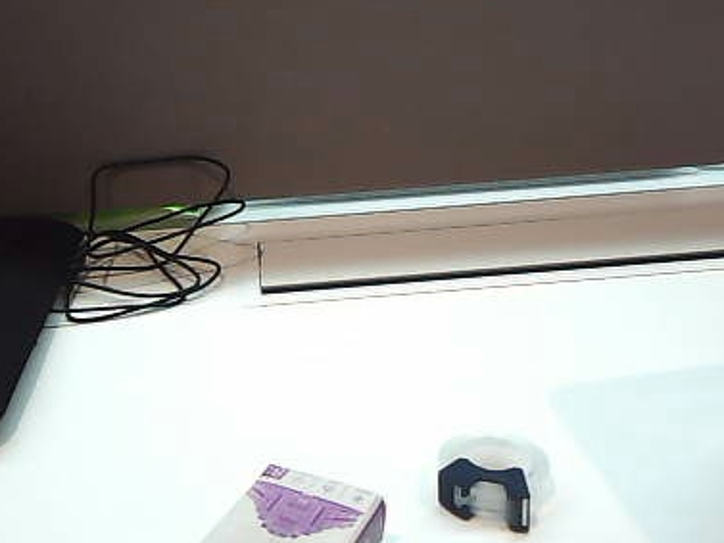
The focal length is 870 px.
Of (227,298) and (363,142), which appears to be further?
(363,142)

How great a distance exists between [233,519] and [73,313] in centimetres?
26.9

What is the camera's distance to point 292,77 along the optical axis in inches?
24.98

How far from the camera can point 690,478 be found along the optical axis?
39.7cm

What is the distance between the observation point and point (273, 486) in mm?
353

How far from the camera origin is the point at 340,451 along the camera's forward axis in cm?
42.0

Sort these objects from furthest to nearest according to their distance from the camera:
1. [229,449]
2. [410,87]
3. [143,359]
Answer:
[410,87] > [143,359] > [229,449]

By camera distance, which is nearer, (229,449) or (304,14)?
(229,449)

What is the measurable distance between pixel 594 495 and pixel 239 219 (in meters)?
0.381

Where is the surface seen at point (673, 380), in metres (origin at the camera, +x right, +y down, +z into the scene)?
(0.163, 0.057, 0.471)

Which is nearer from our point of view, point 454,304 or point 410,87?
point 454,304

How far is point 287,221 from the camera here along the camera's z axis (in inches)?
26.97

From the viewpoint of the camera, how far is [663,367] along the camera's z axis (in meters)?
0.483

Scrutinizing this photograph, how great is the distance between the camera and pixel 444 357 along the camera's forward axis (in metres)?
0.498

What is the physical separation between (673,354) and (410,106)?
270 mm

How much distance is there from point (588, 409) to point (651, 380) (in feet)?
0.153

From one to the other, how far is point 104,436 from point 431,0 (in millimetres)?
379

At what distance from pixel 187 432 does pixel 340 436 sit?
77 mm

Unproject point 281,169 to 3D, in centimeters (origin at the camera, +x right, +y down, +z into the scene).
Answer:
(-6.2, -7.8, 66.6)

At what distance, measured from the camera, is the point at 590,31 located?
64.9 centimetres

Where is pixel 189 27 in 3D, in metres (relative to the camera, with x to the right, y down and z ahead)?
(-0.123, -0.173, 0.608)

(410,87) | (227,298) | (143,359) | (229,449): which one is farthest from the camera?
(410,87)

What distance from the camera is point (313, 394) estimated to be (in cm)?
46.5
